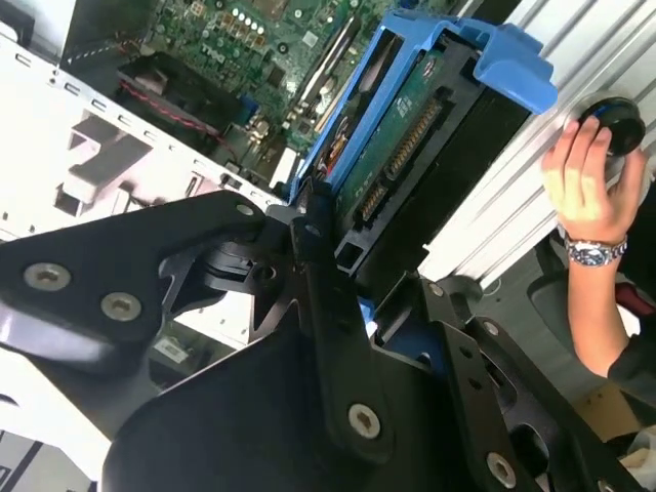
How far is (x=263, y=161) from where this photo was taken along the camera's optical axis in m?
0.412

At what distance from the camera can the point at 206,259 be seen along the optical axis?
0.340 feet

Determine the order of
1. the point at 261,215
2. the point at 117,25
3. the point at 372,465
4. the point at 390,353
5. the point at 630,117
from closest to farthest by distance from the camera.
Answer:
the point at 372,465 → the point at 390,353 → the point at 261,215 → the point at 117,25 → the point at 630,117

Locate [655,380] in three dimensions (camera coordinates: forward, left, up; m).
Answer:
(0.585, -0.479, -0.199)

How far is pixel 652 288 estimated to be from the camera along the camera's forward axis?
77.5 centimetres

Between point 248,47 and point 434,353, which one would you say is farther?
point 248,47

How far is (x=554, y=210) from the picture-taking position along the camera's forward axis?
530mm

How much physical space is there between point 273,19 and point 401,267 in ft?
1.240

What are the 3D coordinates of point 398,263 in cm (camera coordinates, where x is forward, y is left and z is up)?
(12.7, -2.2, -0.6)

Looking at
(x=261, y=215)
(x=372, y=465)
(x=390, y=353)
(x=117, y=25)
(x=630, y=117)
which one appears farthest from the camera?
(x=630, y=117)

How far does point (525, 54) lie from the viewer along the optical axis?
0.315 feet

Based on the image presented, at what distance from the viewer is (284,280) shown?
0.344 ft

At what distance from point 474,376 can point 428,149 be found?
5.9 centimetres

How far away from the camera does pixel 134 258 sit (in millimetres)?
77

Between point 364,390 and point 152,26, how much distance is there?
0.476 metres

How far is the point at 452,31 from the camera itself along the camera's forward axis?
0.359ft

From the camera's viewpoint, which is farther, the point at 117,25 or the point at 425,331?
the point at 117,25

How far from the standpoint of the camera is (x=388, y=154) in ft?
0.384

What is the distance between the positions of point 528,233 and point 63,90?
54.6 centimetres

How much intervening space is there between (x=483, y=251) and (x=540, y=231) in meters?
0.079

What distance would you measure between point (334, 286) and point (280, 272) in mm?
21

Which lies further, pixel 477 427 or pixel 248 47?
pixel 248 47

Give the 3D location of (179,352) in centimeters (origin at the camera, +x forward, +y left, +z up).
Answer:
(197.9, 71.3, -52.7)
